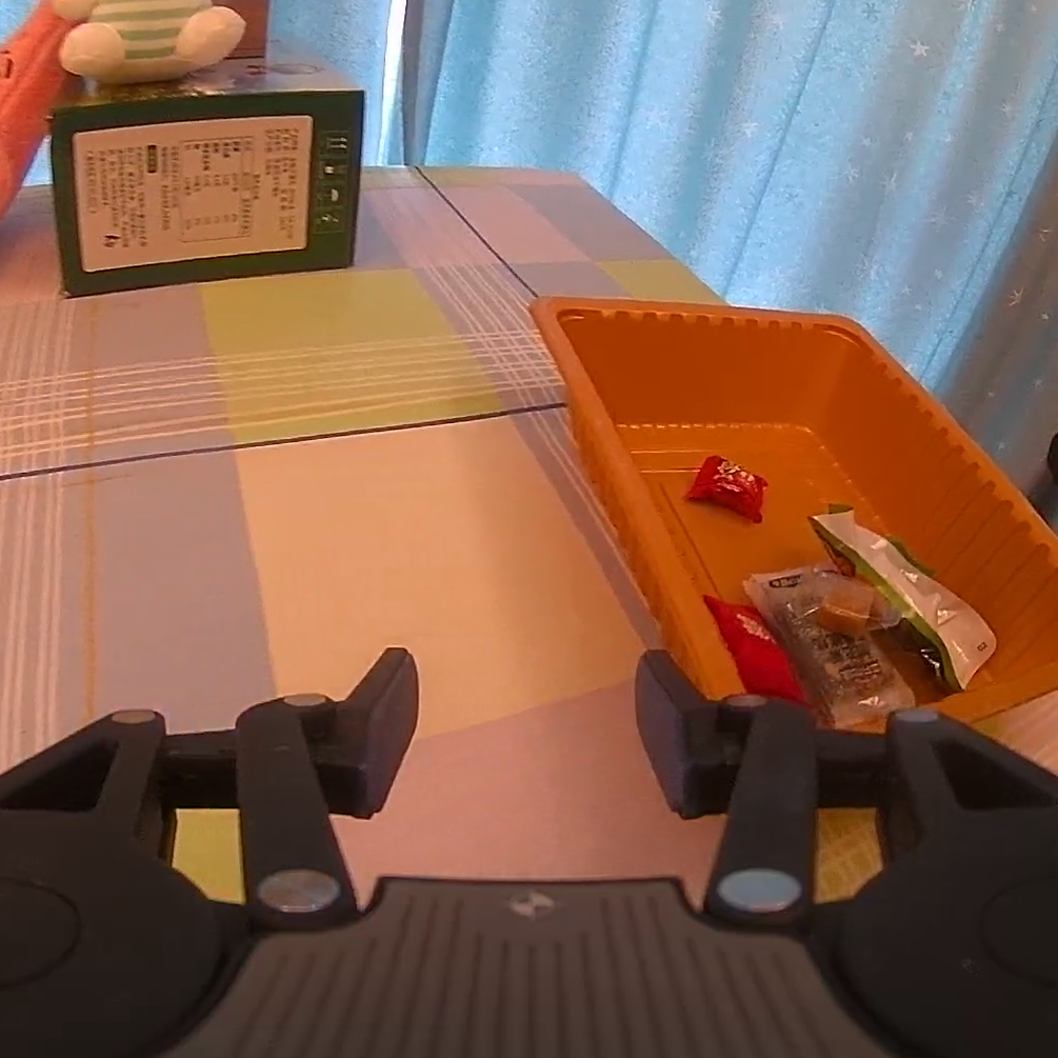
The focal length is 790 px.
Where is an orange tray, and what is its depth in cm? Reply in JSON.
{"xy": [804, 400], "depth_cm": 46.2}
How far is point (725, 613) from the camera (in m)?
0.30
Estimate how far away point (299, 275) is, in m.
0.51
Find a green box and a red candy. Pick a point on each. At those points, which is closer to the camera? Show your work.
Green box: at (220, 173), depth ≈ 44.3 cm
Red candy: at (722, 481), depth ≈ 38.7 cm
Depths: 38.7 < 44.3
Closer: red candy
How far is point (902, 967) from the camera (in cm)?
4.7
